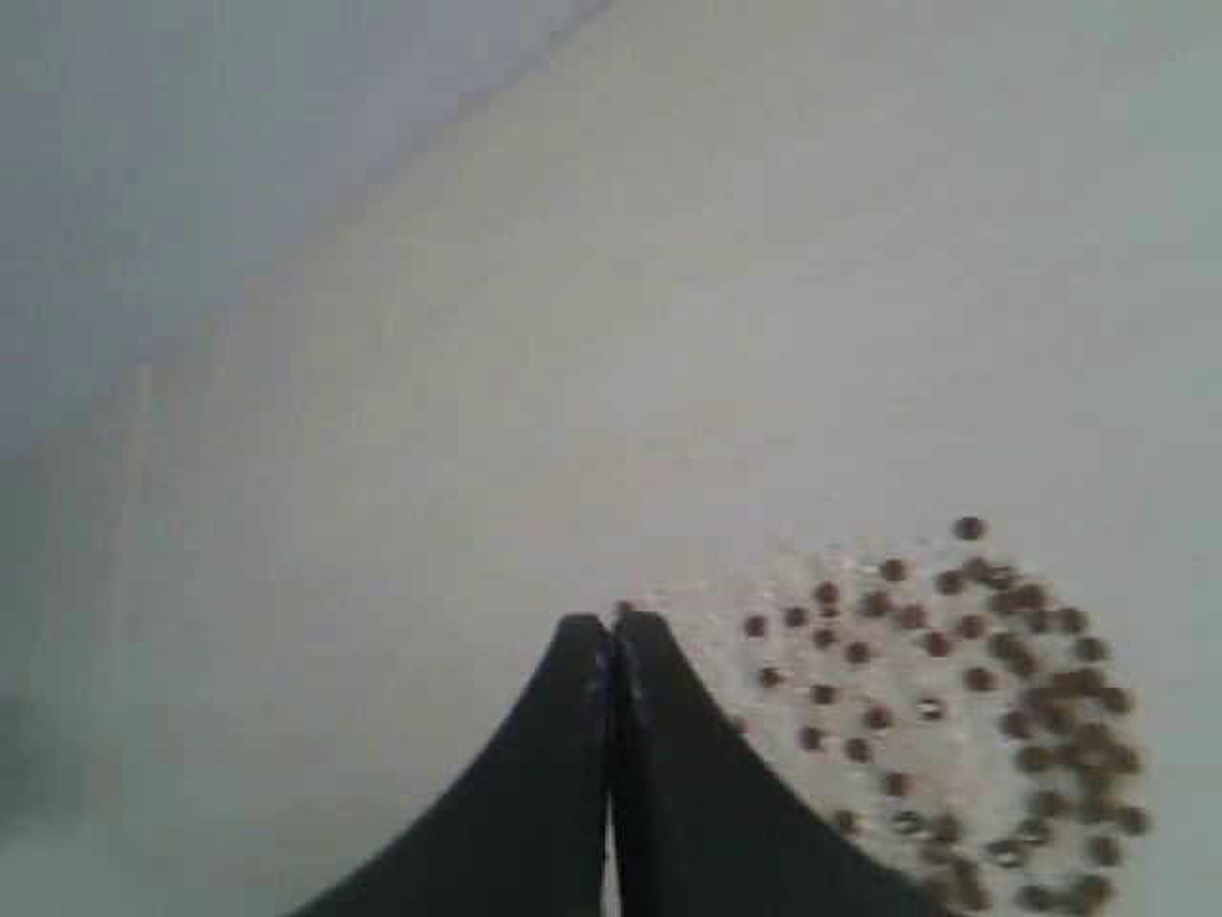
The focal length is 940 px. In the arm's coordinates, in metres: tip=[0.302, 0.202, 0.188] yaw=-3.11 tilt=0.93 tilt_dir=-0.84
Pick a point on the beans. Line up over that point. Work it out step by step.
Beans: at (980, 679)
Where the gripper would land: (1081, 713)
Gap right in the image ≈ -0.029 m
Gap up in the image ≈ 0.010 m
Image right, in the arm's axes = (cos(yaw), sin(yaw)) = (cos(-3.11), sin(-3.11)) = (-1.000, -0.032)
Image up, in the arm's axes = (-sin(yaw), cos(yaw)) = (0.032, -1.000)
Move = gap right × image right + gap up × image up = -0.029 × (-1.000, -0.032) + 0.010 × (0.032, -1.000) = (0.029, -0.009) m
Goal = tip + move = (0.302, 0.202) + (0.029, -0.009) = (0.331, 0.193) m
Length of the move = √(0.029² + (-0.009)²) = 0.030 m
Lined up already (within 0.02 m)? 0.030 ≥ 0.02, so no
